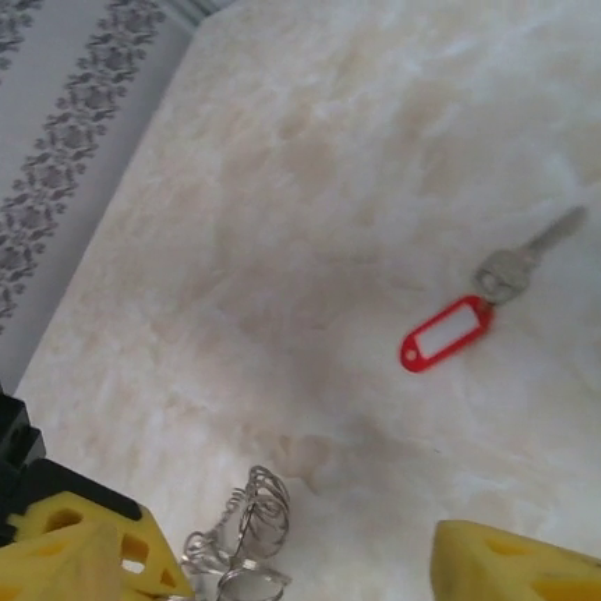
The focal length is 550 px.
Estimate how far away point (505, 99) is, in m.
0.28
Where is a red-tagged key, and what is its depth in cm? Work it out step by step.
Location: (466, 320)
Opposite edges: (400, 361), (490, 305)
Size in pixels = sqrt((490 - 400)**2 + (361 - 305)**2) = 106 px
Actual size ~ 4.9 cm
Depth = focal length * actual size / size in pixels = 550 * 4.9 / 106 = 25.4 cm
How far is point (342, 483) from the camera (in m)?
0.27
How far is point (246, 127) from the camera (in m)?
0.50
